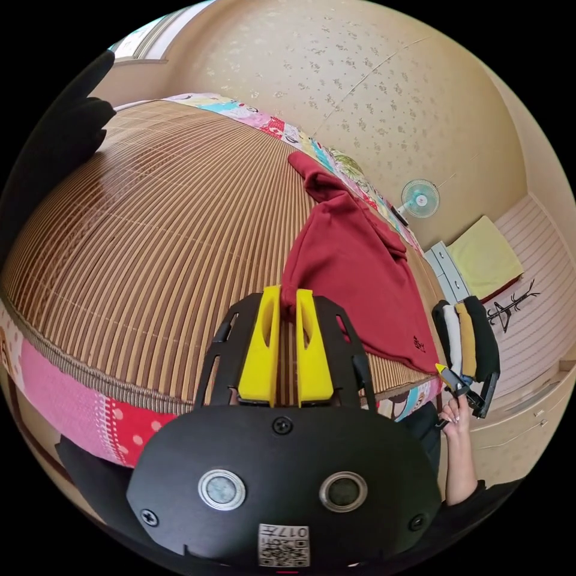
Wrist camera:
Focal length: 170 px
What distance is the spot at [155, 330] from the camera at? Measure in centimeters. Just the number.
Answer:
12.2
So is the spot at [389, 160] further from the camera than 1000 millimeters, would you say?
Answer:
yes
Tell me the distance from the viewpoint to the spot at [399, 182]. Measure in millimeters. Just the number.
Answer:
1487
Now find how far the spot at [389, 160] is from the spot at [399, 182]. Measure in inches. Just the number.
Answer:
12.4
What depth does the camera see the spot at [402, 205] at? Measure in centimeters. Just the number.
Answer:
157.2
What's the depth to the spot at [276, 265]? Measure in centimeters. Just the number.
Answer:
23.7
